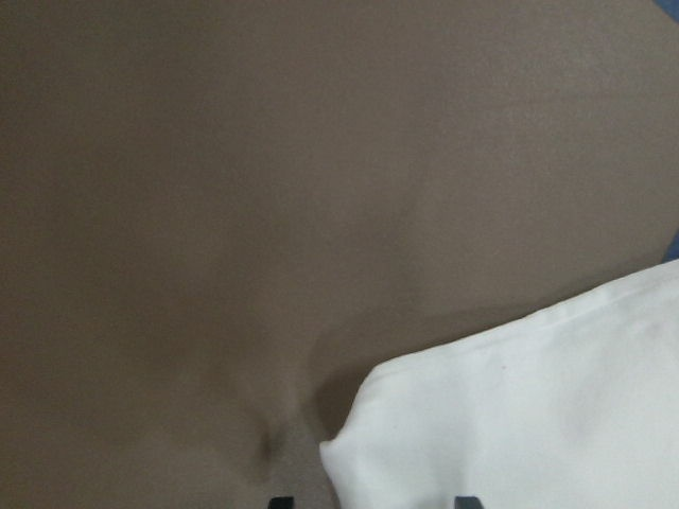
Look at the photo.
Question: how far is the spot at (623, 134) from the spot at (525, 317) in real life
Answer: 8.6 cm.

Question: Which is more close to camera, the spot at (623, 134) or the spot at (148, 19)?
Answer: The spot at (148, 19).

Question: So how far away from us is the spot at (239, 488) in this picture?
Answer: 16.6 cm.

Question: What is the distance between the camera and the spot at (564, 66)?
Answer: 19.2 cm.

